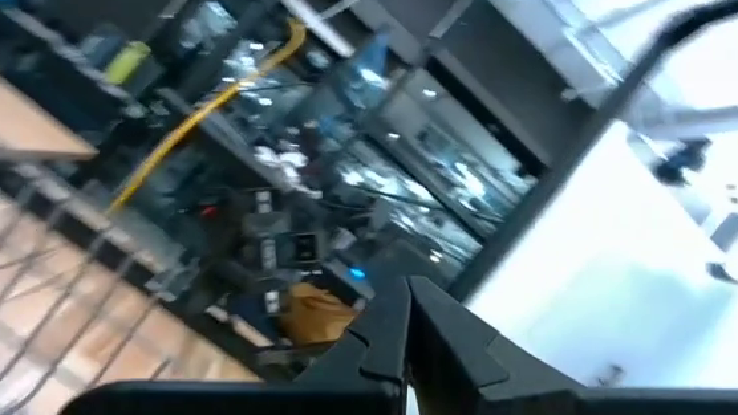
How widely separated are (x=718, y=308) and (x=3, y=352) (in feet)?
9.118

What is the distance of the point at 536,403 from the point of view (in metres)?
0.042

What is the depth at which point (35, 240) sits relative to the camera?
0.623 m

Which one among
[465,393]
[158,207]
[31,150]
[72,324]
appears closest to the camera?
[465,393]

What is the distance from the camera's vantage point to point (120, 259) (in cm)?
72.4

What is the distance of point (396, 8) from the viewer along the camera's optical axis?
9.621 ft

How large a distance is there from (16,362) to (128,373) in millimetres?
123

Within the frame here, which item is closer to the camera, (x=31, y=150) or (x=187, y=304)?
(x=187, y=304)

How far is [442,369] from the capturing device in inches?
2.83

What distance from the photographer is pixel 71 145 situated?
115.7 cm

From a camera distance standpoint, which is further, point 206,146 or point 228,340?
point 206,146

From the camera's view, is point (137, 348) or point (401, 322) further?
point (137, 348)

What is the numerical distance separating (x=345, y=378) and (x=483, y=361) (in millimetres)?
20

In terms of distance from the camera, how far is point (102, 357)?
0.505m

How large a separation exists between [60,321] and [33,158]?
24.91 inches

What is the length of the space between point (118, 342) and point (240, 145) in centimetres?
63.6

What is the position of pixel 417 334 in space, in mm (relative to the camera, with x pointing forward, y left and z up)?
(87, -10, -26)

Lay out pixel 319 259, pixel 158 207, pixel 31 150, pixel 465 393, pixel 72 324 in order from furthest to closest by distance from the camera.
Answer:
pixel 158 207
pixel 31 150
pixel 319 259
pixel 72 324
pixel 465 393

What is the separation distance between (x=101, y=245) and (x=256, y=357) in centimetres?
32.9

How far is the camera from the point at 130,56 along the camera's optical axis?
2.284 metres

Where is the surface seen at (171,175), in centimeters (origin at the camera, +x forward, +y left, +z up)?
(310.5, 144.4, 23.4)

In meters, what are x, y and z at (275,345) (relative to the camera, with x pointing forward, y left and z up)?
(0.792, 0.175, -0.258)

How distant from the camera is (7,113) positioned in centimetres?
101.3
